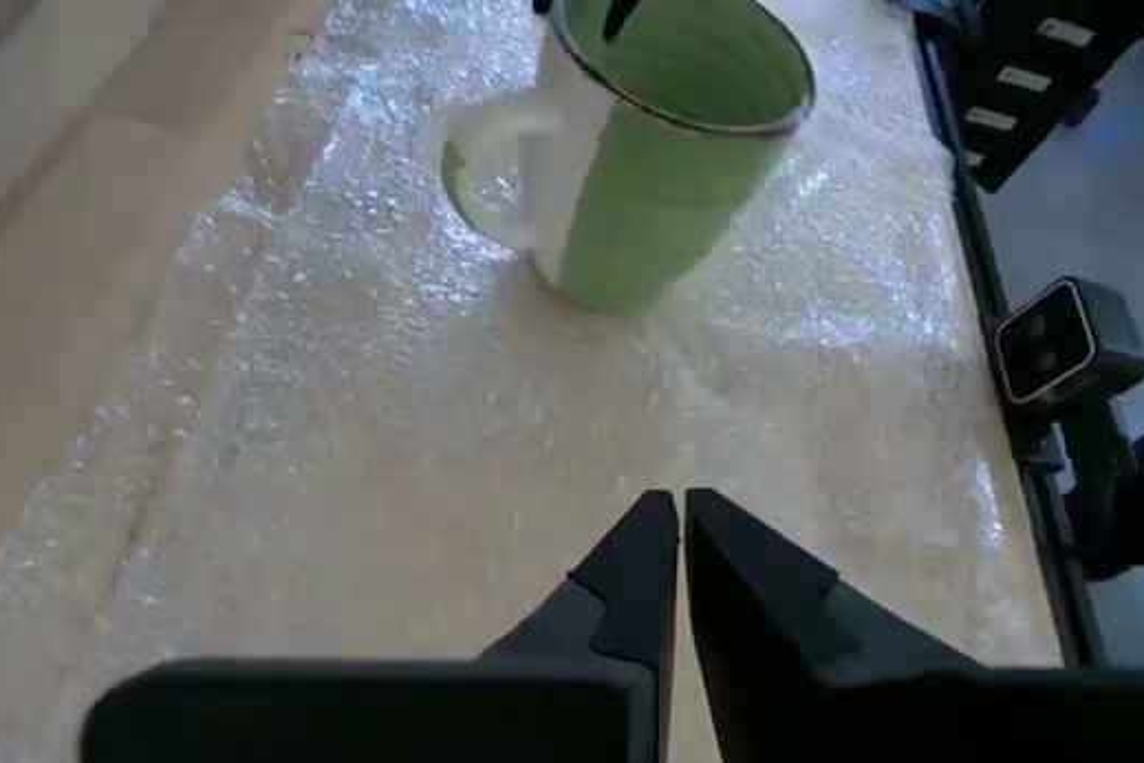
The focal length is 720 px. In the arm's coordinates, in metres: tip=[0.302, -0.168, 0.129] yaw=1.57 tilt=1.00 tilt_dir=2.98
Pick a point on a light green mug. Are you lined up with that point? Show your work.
Light green mug: at (655, 142)
Spot straight below the gripper: (528, 717)
Error right in the picture ≈ 0.011 m
Error up in the picture ≈ 0.129 m
Picture right, in the arm's axes = (cos(yaw), sin(yaw)) = (cos(1.57), sin(1.57)) = (0.001, 1.000)
Picture up, in the arm's axes = (-sin(yaw), cos(yaw)) = (-1.000, 0.001)
Move = error right × picture right + error up × picture up = 0.011 × (0.001, 1.000) + 0.129 × (-1.000, 0.001) = (-0.129, 0.011) m
Target = tip + move = (0.302, -0.168) + (-0.129, 0.011) = (0.173, -0.157) m
Distance to move = √((-0.129)² + 0.011²) = 0.129 m
Lined up (within 0.02 m)? 0.129 ≥ 0.02, so no
